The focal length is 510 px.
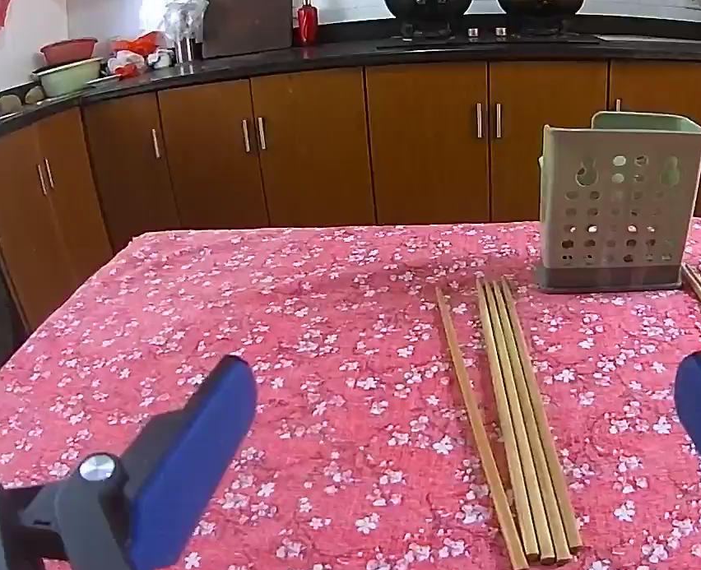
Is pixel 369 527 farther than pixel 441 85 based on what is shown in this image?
No

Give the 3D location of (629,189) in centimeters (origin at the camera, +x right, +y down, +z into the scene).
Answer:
(20.6, -6.9, 33.0)

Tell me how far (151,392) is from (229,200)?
56.28 inches

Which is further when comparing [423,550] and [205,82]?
[205,82]

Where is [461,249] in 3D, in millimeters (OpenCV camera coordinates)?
(105, -33, 473)

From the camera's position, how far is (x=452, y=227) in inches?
20.43

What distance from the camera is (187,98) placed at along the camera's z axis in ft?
5.060

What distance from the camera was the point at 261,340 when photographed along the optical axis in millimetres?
383

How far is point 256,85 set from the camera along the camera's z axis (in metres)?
1.477

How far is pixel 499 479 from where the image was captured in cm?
24.0

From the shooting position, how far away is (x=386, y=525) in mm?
228

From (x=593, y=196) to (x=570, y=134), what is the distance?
0.178ft

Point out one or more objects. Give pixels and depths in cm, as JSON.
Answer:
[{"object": "cutting board", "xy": [248, 17], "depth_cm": 183.3}, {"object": "red floral cloth", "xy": [308, 342], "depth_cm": 37.5}, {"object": "pale green perforated utensil holder", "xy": [620, 210], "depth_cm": 34.0}]

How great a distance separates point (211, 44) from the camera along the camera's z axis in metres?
1.901

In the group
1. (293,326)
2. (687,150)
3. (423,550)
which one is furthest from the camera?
(293,326)

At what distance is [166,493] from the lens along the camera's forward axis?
79 mm

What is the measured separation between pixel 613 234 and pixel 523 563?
0.265 metres

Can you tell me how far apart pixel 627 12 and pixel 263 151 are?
4.913 ft
